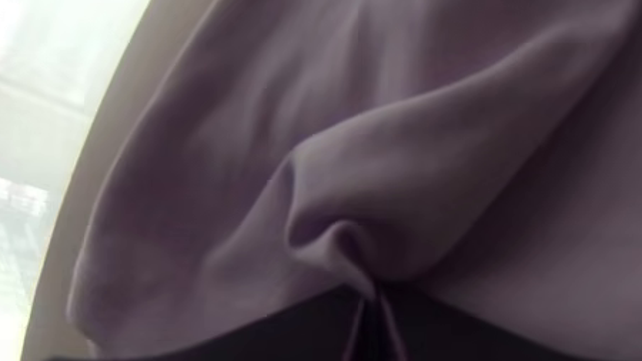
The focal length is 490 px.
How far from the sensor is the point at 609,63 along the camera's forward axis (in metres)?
0.088

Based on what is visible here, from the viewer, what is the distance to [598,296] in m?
0.081

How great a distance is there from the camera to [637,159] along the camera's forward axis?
0.275 feet

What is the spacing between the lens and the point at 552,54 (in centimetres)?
9.1

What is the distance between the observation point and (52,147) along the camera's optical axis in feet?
1.177

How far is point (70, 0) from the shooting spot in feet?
1.068

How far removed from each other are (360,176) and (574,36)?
5.4 cm

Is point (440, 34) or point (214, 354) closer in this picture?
point (214, 354)

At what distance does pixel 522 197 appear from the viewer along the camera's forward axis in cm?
9.7

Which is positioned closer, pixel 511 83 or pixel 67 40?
pixel 511 83

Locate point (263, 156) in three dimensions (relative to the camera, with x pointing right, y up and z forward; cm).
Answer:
(-1.7, 0.7, 14.7)

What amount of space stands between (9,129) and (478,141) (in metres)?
0.374

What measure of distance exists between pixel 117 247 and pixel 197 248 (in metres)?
0.036

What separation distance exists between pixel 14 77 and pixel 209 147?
271 mm

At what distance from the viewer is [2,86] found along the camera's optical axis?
323 mm

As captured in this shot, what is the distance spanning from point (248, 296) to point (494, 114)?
8.1 cm

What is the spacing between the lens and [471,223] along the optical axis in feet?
0.327

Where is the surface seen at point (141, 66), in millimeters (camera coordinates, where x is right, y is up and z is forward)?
(-86, 53, 221)

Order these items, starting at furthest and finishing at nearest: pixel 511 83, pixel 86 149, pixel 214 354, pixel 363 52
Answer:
pixel 86 149 → pixel 363 52 → pixel 511 83 → pixel 214 354

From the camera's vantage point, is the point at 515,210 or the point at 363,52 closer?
the point at 515,210

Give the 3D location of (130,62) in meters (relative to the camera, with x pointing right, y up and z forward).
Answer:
(-0.097, 0.058, 0.230)

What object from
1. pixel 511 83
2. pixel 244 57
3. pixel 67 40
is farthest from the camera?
pixel 67 40

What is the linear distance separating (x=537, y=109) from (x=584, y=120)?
11 mm
